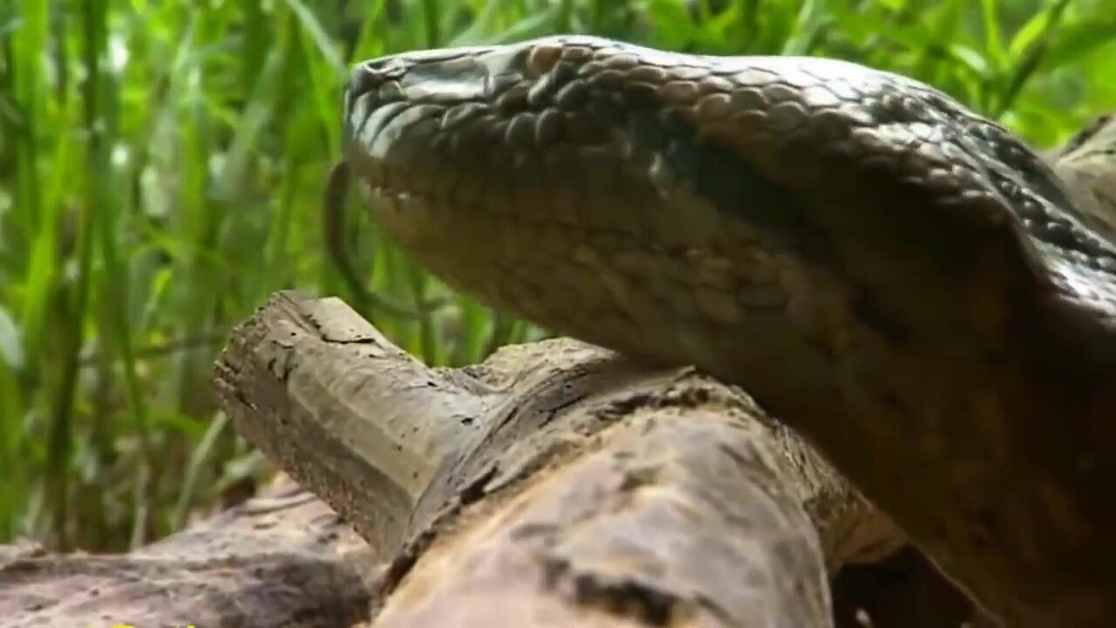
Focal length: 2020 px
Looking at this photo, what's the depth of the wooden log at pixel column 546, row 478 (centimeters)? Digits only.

44.0

